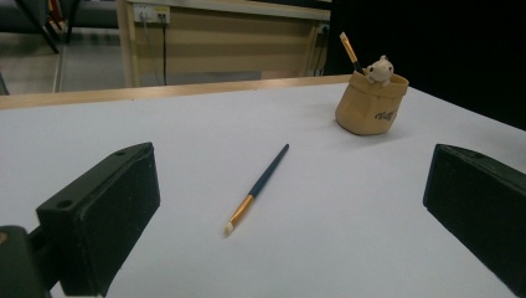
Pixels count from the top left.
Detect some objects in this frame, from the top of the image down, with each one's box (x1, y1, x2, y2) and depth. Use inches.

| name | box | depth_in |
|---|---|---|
| electrical outlet | [318, 24, 330, 35] | 72.9 |
| small plush toy | [367, 55, 393, 87] | 12.9 |
| brown fabric pouch | [335, 71, 409, 135] | 14.1 |

